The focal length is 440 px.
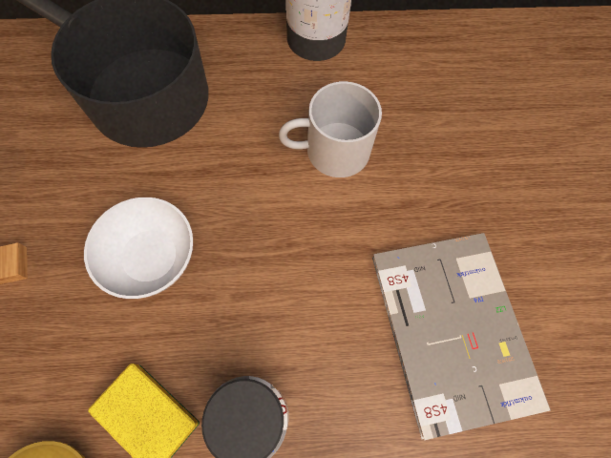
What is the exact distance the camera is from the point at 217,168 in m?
0.577

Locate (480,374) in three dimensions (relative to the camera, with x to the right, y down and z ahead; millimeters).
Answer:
(189, 157, 479)

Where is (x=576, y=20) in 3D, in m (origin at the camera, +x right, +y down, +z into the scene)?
(0.417, -0.322, 0.682)

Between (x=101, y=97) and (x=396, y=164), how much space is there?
0.412 meters

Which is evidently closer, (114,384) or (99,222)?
(114,384)

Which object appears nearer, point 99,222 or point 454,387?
point 454,387

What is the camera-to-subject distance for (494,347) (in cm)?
48.9

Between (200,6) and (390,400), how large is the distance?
706 mm

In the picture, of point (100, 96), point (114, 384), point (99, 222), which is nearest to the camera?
point (114, 384)

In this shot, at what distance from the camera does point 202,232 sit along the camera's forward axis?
21.43 inches

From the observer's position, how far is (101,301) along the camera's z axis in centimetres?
51.1

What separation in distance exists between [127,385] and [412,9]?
76.3cm

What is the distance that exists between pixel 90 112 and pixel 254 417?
0.400m

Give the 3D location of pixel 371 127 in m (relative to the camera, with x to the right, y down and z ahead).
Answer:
(0.083, -0.128, 0.557)

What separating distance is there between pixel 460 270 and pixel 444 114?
0.747 feet

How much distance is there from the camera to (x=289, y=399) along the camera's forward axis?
47.7 centimetres

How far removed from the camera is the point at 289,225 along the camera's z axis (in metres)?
0.550

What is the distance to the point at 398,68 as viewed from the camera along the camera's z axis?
0.642m

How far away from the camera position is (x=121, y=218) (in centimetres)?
52.5

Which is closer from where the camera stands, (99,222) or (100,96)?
(99,222)

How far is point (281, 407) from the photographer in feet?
1.218

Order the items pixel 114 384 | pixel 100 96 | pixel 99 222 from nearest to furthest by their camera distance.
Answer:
pixel 114 384 → pixel 99 222 → pixel 100 96

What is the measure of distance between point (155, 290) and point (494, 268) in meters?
0.392
